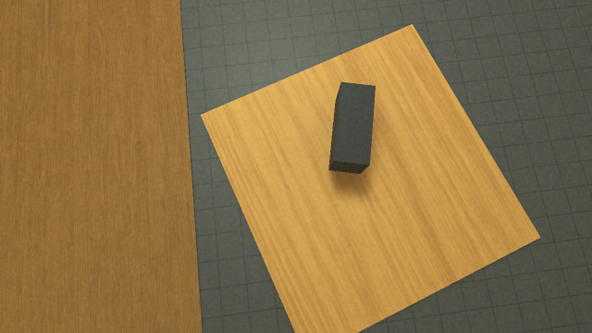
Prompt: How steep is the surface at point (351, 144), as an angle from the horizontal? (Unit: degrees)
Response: 0°

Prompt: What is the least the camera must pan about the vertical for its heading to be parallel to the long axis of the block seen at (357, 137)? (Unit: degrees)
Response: 4°

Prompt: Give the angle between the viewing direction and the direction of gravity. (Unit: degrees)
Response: 12°

